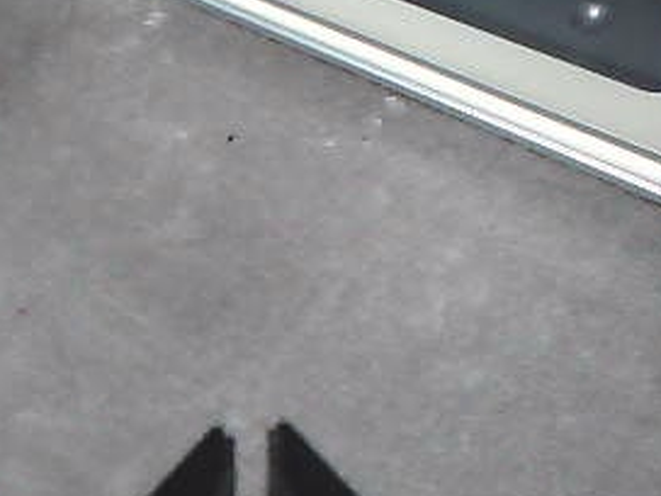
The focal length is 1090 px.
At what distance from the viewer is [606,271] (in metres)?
0.40

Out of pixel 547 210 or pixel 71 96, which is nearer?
pixel 547 210

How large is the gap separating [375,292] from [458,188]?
0.05 m

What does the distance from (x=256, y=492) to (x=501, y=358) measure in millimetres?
96

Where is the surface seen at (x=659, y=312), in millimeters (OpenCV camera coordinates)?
(111, 22, 385)

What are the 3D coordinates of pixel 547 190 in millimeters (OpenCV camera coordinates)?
(81, -22, 415)

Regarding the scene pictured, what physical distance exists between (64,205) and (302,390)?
0.14 meters

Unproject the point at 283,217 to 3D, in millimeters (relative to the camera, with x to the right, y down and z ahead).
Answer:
(-19, -12, 431)

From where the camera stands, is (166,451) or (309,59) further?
(309,59)

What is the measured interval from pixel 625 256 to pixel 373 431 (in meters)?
0.11

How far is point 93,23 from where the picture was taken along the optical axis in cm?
50.0

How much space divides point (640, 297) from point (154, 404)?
0.18 m

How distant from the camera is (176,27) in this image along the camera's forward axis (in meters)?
0.49

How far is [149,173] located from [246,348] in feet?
0.31

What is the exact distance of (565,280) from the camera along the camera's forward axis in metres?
0.40

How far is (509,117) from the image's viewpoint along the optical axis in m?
0.40

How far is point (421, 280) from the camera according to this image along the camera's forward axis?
16.01 inches

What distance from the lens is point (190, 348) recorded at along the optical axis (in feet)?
1.35

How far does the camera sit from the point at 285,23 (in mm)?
447

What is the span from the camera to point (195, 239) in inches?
17.06
